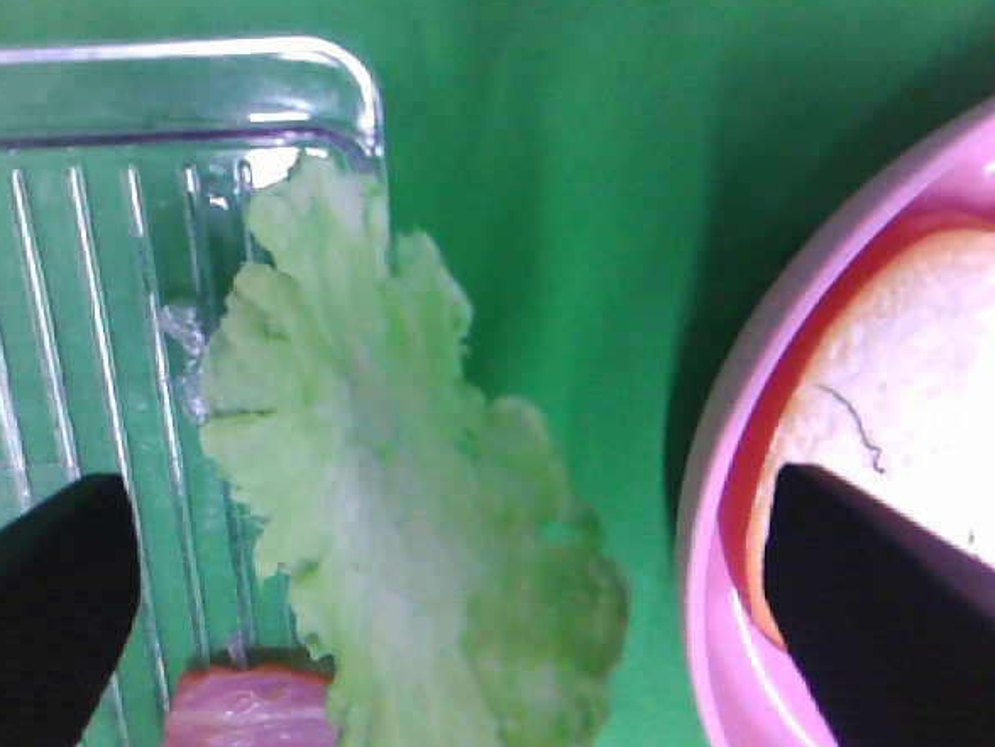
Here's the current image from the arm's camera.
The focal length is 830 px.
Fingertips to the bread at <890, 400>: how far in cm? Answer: It measures 9.6 cm.
